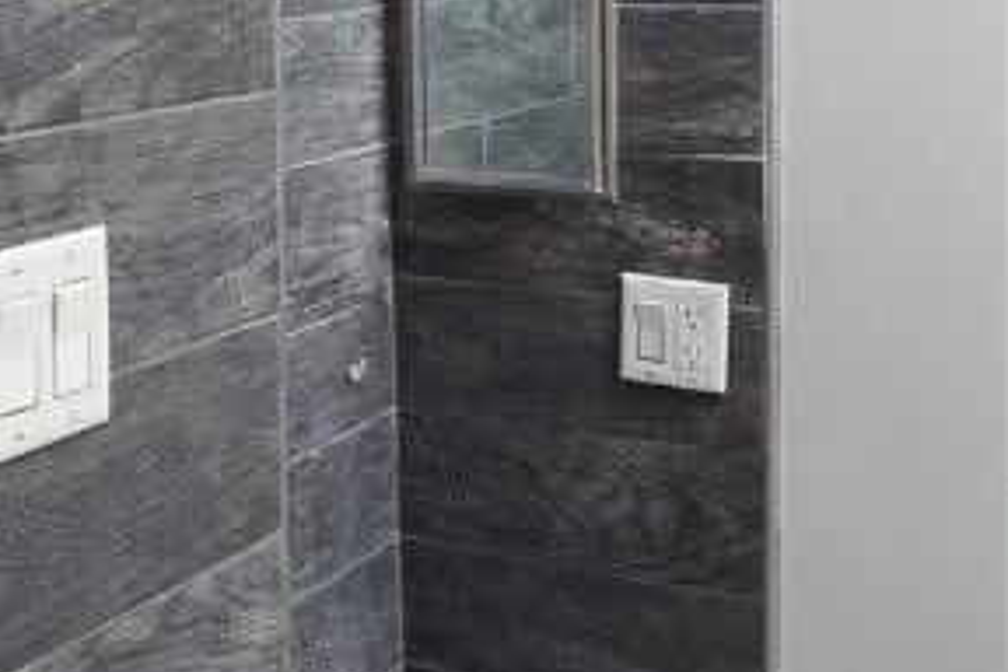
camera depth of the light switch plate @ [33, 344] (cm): 119
